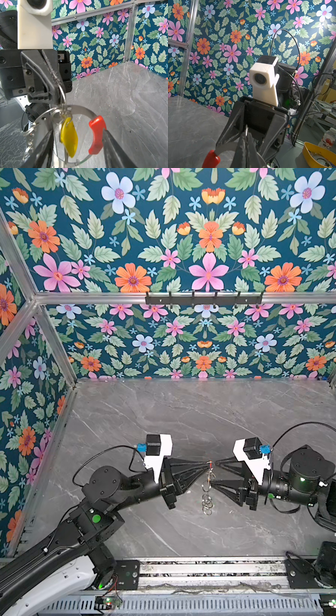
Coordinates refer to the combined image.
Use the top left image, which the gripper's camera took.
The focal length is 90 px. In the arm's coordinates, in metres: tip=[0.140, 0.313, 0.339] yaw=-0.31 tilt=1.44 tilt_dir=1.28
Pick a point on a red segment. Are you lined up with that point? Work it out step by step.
Red segment: pixel (96, 133)
Spot straight below the gripper: (76, 134)
Gap right in the image ≈ 0.020 m
Gap up in the image ≈ 0.003 m
Image right, in the arm's axes = (cos(yaw), sin(yaw)) = (cos(-0.31), sin(-0.31)) = (0.952, -0.305)
Image up, in the arm's axes = (-sin(yaw), cos(yaw)) = (0.305, 0.952)
Move = gap right * image right + gap up * image up = 0.020 * (0.952, -0.305) + 0.003 * (0.305, 0.952) = (0.020, -0.003) m
Target = tip + move = (0.140, 0.313) + (0.020, -0.003) = (0.160, 0.310) m
Distance to move = sqrt(0.020^2 + (-0.003)^2) = 0.02022 m
Lined up (within 0.02 m)? 0.02022 >= 0.02, so no
